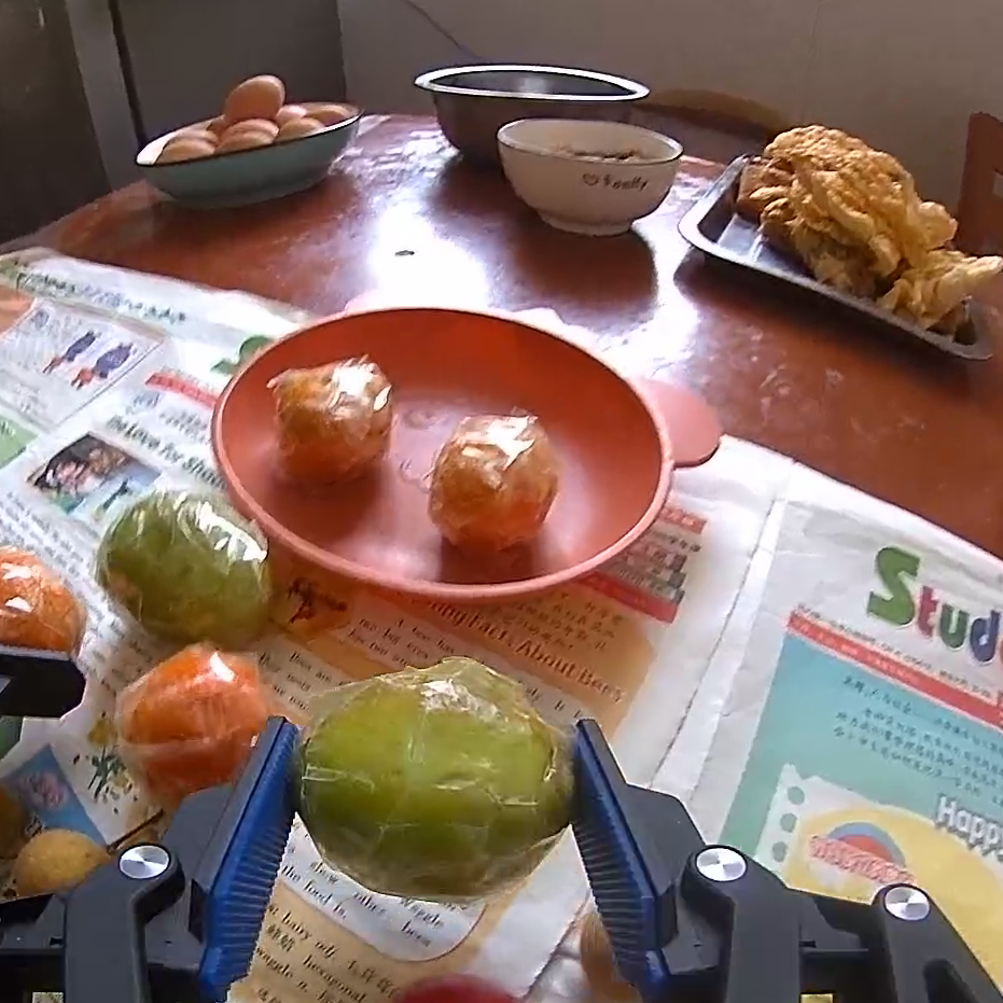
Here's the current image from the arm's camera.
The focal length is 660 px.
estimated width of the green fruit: 46 mm
